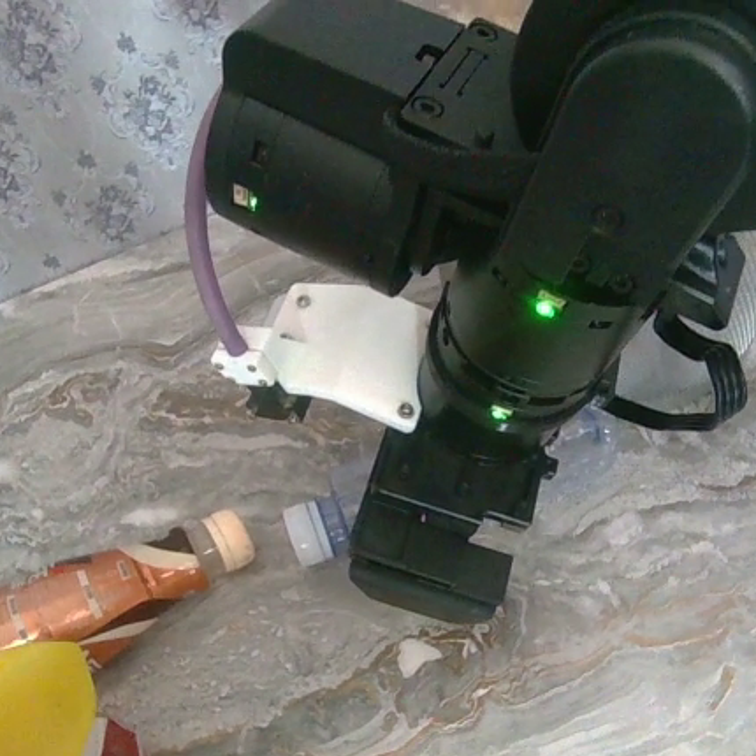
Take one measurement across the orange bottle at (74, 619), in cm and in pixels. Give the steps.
Real size ≈ 5.2 cm
Endpoints: (51, 568), (96, 667)
Size in the image = √((96 − 51)² + (667 − 568)²) = 109 px
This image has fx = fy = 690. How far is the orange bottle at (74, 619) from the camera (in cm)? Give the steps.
Depth = focal length × real size / size in the image = 690 × 5.2 / 109 = 32.9 cm
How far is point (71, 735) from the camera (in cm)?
9.0
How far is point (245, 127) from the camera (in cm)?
17.7
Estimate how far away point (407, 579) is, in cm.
26.6
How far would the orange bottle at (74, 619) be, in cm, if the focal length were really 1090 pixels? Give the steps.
Depth = focal length × real size / size in the image = 1090 × 5.2 / 109 = 52.0 cm
